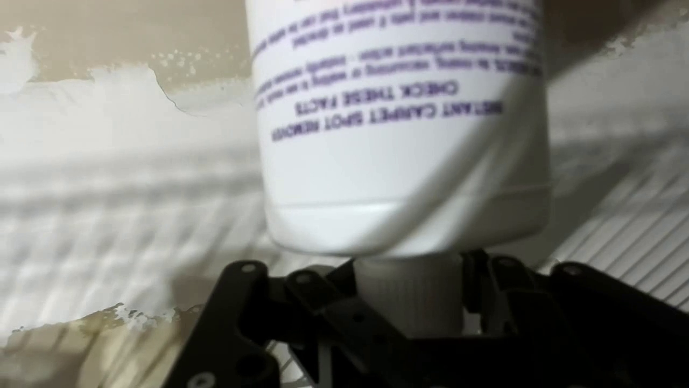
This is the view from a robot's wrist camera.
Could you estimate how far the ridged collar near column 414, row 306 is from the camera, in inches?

4.9 inches.

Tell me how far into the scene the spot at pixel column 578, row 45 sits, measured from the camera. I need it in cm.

36.6 centimeters.

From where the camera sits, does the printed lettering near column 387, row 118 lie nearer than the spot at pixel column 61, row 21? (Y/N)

Y.

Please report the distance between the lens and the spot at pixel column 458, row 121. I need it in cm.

10.1 centimeters.

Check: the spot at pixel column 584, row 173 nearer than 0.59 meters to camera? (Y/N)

Y.

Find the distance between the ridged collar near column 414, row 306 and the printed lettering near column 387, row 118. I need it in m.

0.061 meters.

